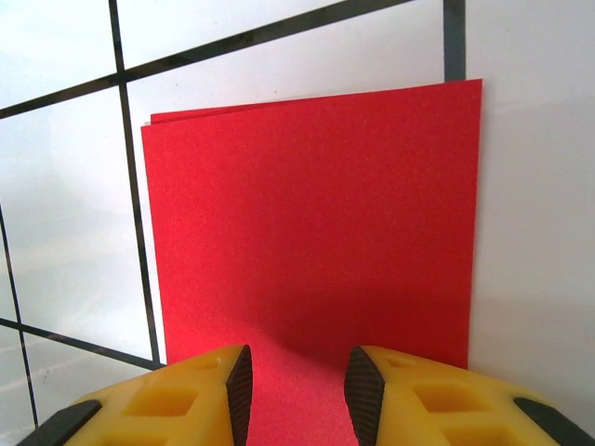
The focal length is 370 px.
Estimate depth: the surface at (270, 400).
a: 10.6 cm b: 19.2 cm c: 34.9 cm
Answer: a
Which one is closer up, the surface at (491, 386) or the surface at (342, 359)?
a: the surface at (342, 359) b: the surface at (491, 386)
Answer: b
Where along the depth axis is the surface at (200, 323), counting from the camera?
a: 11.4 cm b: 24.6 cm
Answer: a
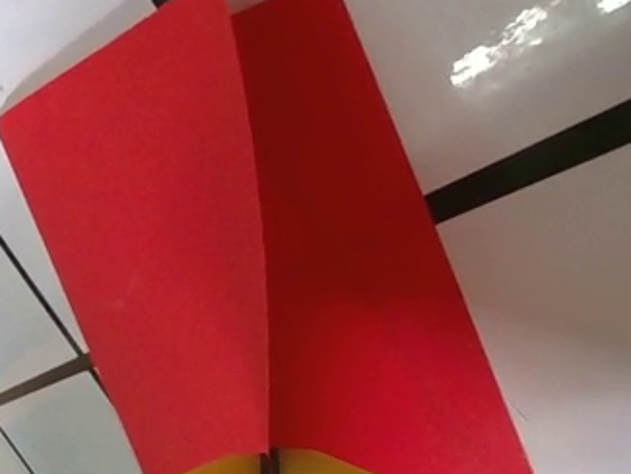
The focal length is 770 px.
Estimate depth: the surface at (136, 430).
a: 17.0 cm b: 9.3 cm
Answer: a
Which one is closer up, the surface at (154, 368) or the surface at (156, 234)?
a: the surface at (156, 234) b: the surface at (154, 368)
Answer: a
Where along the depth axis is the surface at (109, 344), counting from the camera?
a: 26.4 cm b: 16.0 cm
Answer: b
